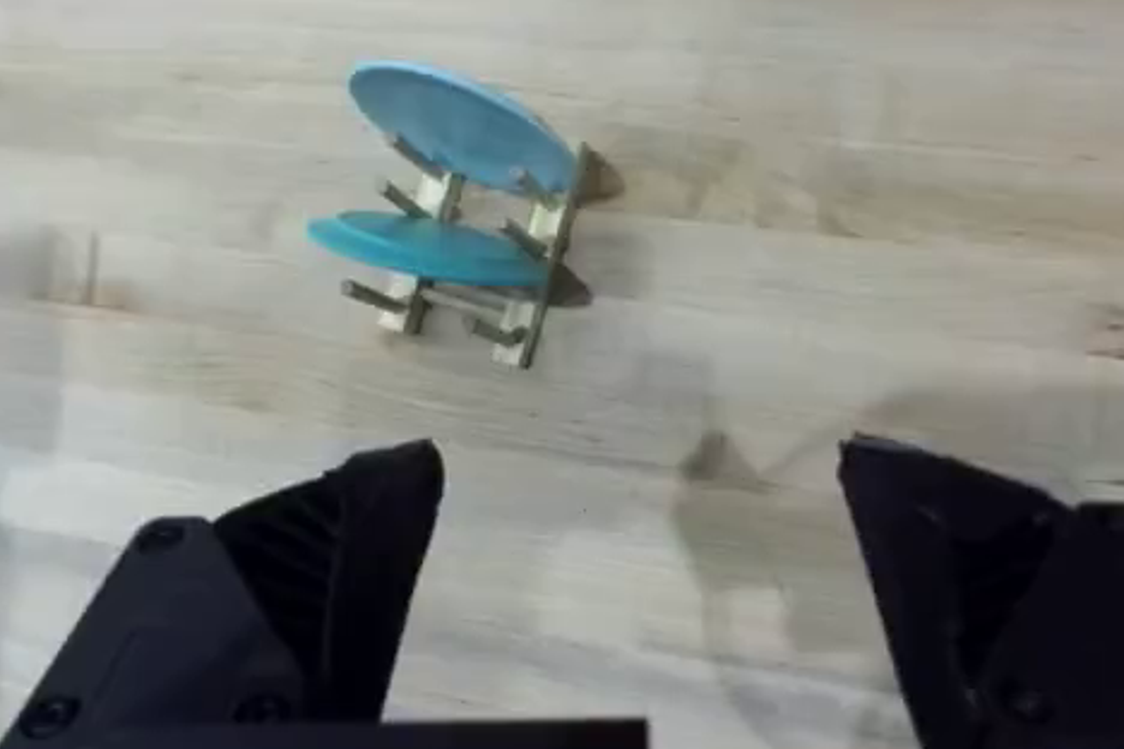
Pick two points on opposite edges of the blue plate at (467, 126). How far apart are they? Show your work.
Physical span ≈ 10.7 cm
Edges: (355, 76), (573, 177)
Apparent span = √((573 − 355)² + (177 − 76)²) = 240 px
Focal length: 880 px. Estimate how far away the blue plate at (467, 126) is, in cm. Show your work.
Depth = focal length × physical span / apparent span = 880 × 10.7 / 240 = 39.2 cm
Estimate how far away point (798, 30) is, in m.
0.461
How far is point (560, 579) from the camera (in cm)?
46.7
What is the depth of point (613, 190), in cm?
47.5
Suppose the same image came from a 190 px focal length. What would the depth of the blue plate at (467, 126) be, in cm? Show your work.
Depth = focal length × physical span / apparent span = 190 × 10.7 / 240 = 8.5 cm
